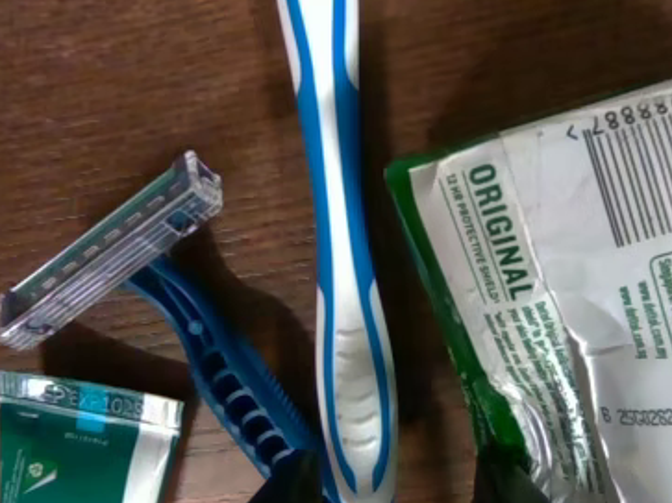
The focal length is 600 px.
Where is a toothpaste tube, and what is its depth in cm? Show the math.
Position in the image: (87, 433)
Edge pixels: (0, 484), (163, 484)
Span in the image = 163 - 0 = 163 px
True span ≈ 2.9 cm
Distance from the camera = focal length × true span / span in the image = 600 × 2.9 / 163 = 10.7 cm
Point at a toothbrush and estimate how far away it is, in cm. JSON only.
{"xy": [350, 318], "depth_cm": 9.2}
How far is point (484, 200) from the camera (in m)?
0.077
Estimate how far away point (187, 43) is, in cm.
10.4
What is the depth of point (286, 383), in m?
0.113
